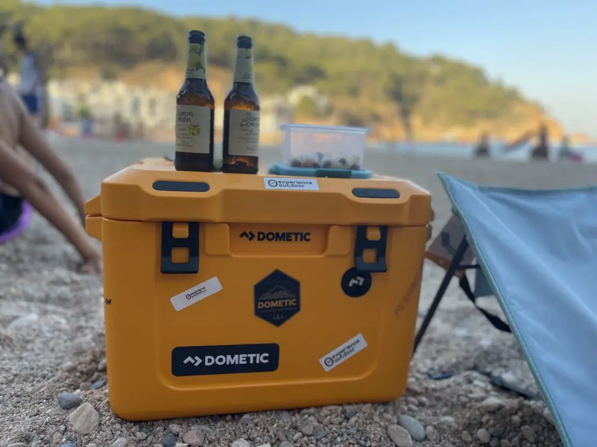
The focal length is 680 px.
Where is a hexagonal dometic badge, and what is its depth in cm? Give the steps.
Position in the image: (277, 298)
Opposite edges: (271, 323), (283, 272)
Size in the image = √((283 − 271)² + (323 − 272)²) = 52 px
Physical size ≈ 8.4 cm
Depth = focal length × physical size / size in the image = 680 × 8.4 / 52 = 109.8 cm
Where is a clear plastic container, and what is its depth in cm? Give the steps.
Position in the image: (323, 146)
Opposite edges: (281, 144), (364, 148)
Size in the image = √((364 − 281)² + (148 − 144)²) = 83 px
Physical size ≈ 15.1 cm
Depth = focal length × physical size / size in the image = 680 × 15.1 / 83 = 123.7 cm
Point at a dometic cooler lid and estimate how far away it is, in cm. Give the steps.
Position in the image: (256, 198)
Opposite edges: (92, 198), (428, 203)
Size in the image = √((428 − 92)² + (203 − 198)²) = 336 px
Physical size ≈ 51.5 cm
Depth = focal length × physical size / size in the image = 680 × 51.5 / 336 = 104.2 cm
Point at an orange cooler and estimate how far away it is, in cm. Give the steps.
Position in the image: (255, 290)
Opposite edges: (104, 294), (420, 284)
Size in the image = √((420 − 104)² + (294 − 284)²) = 316 px
Physical size ≈ 49.7 cm
Depth = focal length × physical size / size in the image = 680 × 49.7 / 316 = 106.9 cm
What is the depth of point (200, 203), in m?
1.01
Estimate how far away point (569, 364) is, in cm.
98.4
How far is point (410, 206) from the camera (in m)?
1.10
